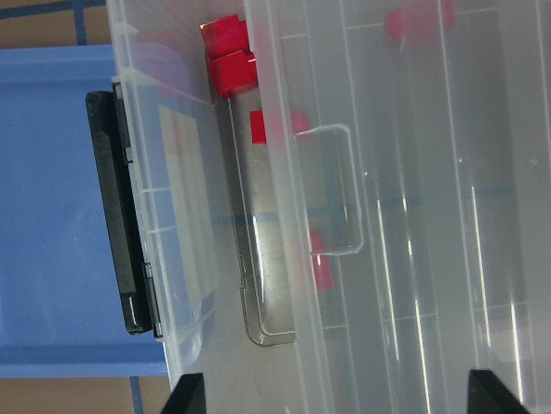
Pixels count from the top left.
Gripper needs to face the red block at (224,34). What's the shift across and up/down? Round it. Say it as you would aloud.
eight centimetres left and twenty centimetres up
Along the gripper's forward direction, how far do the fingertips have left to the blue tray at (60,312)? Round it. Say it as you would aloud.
thirty centimetres
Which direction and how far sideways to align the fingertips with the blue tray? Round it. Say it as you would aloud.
twenty-eight centimetres left
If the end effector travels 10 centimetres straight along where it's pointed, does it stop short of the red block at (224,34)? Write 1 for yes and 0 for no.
1
